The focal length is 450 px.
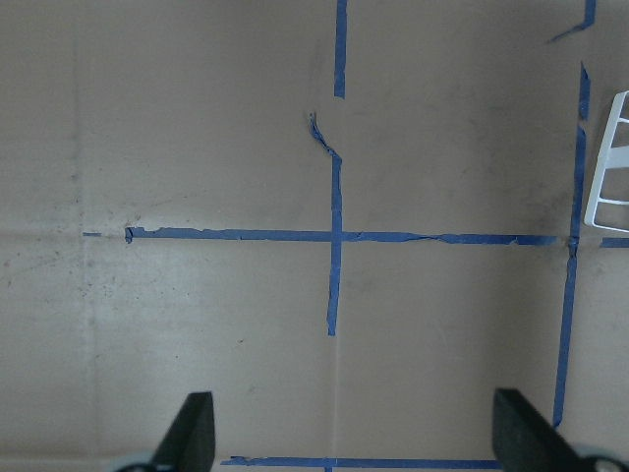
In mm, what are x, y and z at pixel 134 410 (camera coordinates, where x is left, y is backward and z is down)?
(192, -467, 183)

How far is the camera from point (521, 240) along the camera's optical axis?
0.45 metres

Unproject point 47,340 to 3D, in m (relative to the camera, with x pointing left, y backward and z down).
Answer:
(0.276, -0.458, 0.109)

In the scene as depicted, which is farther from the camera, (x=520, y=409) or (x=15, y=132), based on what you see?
(x=15, y=132)

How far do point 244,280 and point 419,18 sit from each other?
0.995 ft

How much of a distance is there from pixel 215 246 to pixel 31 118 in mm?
213

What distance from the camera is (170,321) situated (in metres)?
0.46

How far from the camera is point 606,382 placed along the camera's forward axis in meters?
0.47

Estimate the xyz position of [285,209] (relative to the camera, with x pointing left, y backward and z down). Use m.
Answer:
(0.034, -0.446, -0.023)

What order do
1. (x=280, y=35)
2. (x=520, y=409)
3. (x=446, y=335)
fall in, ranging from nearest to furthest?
1. (x=520, y=409)
2. (x=280, y=35)
3. (x=446, y=335)

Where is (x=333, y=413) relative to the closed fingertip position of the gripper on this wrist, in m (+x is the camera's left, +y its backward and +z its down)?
(-0.003, -0.310, 0.126)

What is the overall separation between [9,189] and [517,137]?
0.50 m

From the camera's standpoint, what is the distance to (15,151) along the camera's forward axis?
0.44 meters

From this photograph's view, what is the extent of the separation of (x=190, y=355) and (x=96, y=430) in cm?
12.8

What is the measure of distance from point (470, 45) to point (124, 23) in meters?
0.33

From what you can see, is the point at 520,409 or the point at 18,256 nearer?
the point at 520,409

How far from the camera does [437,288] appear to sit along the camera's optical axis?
17.96 inches

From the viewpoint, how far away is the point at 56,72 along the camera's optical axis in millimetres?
430

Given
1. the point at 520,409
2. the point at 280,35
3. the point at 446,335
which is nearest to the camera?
the point at 520,409

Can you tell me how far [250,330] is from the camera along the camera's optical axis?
0.46 m

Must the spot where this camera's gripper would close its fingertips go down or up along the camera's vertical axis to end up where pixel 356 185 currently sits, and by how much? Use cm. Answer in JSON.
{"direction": "up", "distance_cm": 10.7}

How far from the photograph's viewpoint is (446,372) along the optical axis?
466 mm

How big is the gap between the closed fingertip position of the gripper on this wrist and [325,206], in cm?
29.9

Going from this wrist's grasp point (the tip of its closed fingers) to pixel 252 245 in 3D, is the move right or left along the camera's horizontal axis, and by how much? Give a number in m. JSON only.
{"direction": "left", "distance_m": 0.078}

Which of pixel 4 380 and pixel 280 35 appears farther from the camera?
pixel 4 380

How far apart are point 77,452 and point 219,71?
1.365 feet

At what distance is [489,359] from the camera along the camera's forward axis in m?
0.47
